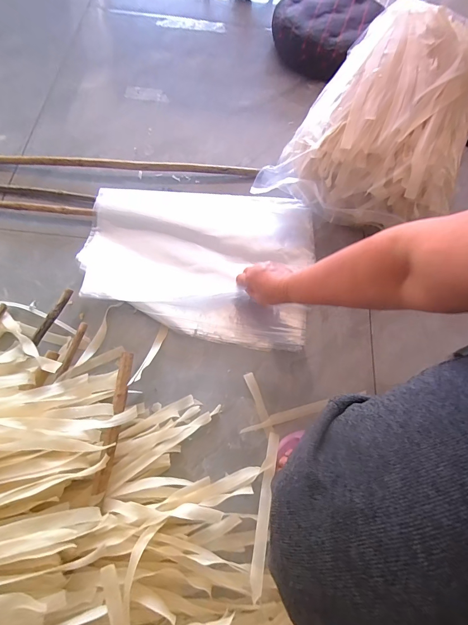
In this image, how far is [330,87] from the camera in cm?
58.4

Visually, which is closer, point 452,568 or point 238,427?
point 452,568

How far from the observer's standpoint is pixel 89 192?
0.775 m

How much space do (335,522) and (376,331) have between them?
1.803ft

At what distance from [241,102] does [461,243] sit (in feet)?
2.674

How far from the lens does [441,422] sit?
17.8 centimetres

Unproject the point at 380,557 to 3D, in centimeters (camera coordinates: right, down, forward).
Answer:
(6.5, 10.9, 14.1)

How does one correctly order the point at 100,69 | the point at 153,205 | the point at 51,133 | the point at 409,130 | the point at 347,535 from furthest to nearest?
the point at 100,69, the point at 51,133, the point at 153,205, the point at 409,130, the point at 347,535

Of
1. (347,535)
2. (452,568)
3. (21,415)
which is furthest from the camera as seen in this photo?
(21,415)

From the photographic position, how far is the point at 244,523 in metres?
0.482

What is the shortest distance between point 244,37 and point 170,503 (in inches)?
46.57

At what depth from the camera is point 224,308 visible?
0.618 metres

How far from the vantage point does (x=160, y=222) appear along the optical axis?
0.670 m

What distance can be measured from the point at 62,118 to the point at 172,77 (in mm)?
310

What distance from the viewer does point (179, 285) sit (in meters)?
0.624

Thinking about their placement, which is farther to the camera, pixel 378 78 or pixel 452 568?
pixel 378 78

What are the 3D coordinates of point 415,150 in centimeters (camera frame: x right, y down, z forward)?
(30.1, -26.9, 52.7)

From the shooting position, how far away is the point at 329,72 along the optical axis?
83.5 centimetres

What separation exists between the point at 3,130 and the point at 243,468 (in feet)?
3.048

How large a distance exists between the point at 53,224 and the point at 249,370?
521 mm

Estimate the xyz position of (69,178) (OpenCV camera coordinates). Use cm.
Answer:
(-38.4, -31.4, 74.1)

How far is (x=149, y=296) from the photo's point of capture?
1.960 feet

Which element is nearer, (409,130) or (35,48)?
(409,130)
